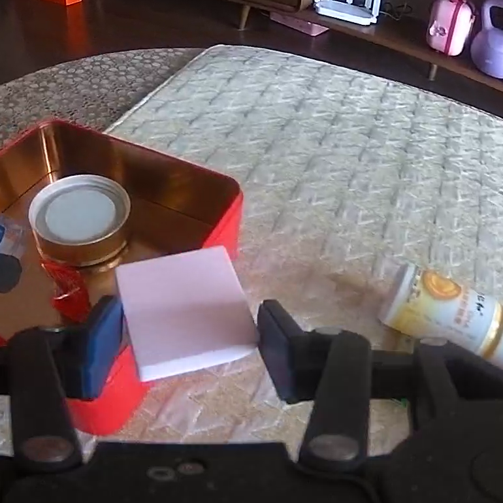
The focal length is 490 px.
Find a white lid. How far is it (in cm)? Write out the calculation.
Location: (80, 207)
Edge pixels: (29, 210), (129, 210)
Apparent span = 129 - 29 = 100 px
Physical span ~ 7.6 cm
Distance from the camera = focal length * physical span / apparent span = 490 * 7.6 / 100 = 37.2 cm
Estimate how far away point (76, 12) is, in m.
2.121
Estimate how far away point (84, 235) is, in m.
0.338
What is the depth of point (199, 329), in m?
0.137
